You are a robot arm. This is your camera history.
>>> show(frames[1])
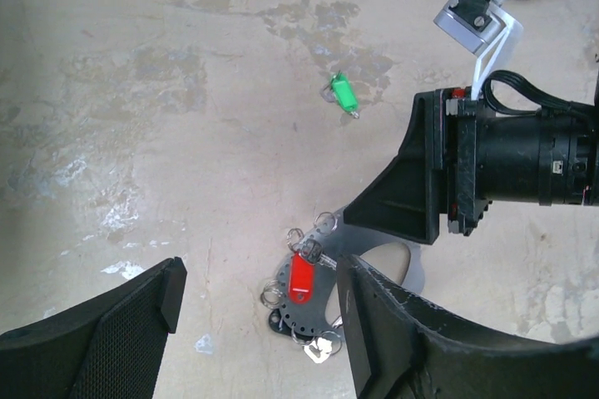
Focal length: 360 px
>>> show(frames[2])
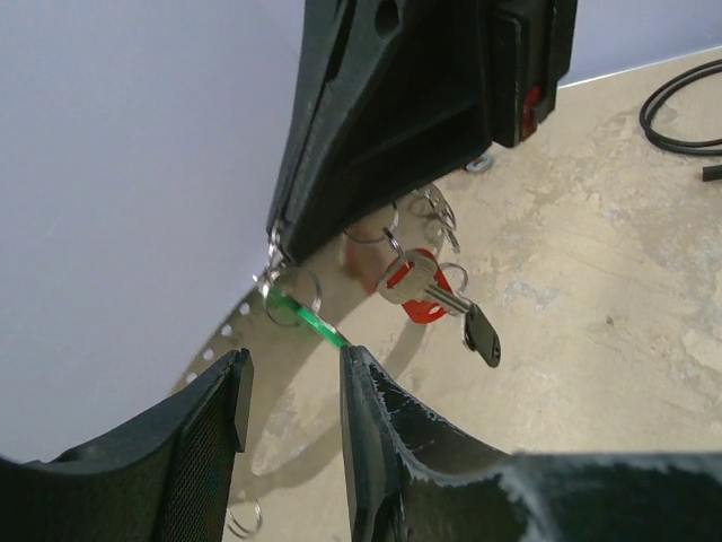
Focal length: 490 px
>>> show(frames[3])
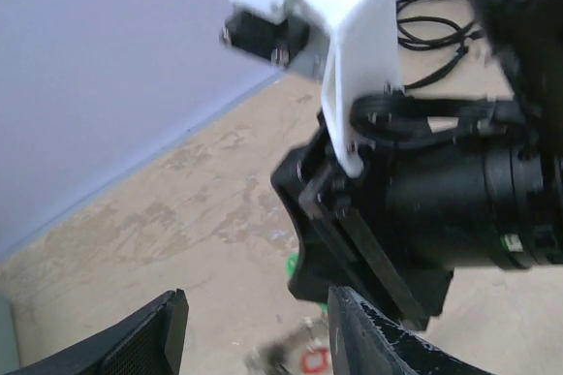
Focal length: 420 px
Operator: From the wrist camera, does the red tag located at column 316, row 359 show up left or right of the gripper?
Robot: right
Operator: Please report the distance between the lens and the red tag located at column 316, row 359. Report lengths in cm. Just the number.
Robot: 42.0
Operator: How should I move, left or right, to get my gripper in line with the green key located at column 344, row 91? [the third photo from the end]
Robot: right
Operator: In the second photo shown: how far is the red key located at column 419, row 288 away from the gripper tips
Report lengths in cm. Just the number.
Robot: 7.8
